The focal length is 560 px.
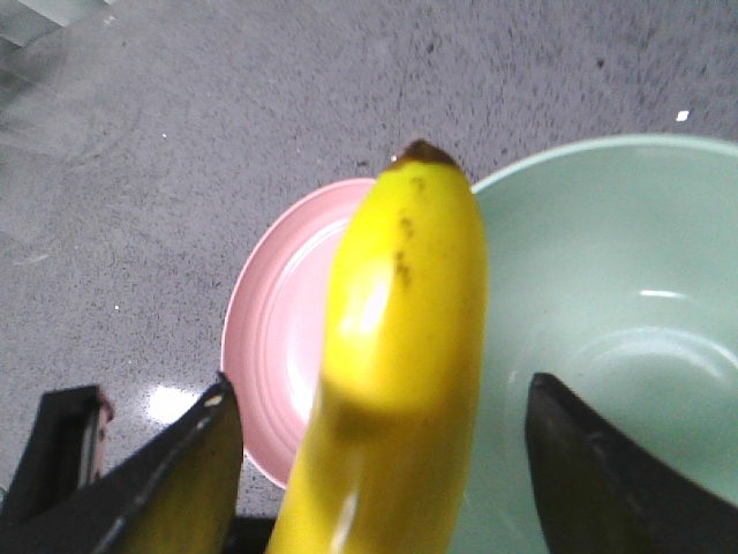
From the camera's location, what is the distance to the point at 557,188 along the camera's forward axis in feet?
0.73

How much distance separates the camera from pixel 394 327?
0.11m

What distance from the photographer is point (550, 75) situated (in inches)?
13.54

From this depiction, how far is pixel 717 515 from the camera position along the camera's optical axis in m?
0.07

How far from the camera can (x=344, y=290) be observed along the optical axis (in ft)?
0.38

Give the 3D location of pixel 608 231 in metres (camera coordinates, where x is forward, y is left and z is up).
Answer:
(0.231, -0.095, 0.014)

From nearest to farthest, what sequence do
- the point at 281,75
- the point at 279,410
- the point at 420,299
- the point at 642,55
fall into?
the point at 420,299 → the point at 642,55 → the point at 279,410 → the point at 281,75

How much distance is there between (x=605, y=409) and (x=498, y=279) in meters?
0.07

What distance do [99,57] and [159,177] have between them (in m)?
0.34

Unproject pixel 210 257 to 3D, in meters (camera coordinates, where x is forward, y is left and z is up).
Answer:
(0.501, 0.145, 0.006)

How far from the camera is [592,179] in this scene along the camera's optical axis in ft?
0.70

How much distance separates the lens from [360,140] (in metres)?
0.43

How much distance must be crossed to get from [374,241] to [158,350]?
0.44m

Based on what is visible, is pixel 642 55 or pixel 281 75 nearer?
pixel 642 55

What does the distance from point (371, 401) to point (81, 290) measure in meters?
0.61

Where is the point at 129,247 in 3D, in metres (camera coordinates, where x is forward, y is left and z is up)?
(0.593, 0.255, 0.018)

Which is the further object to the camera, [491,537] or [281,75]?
[281,75]

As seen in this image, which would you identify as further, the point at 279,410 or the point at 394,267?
the point at 279,410

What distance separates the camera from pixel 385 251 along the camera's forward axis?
112mm

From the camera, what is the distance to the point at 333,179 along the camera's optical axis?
43.4 centimetres

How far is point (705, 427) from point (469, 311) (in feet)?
0.54

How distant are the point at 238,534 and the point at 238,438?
0.08 metres

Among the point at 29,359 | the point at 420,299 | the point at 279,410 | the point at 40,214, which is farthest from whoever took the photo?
the point at 40,214
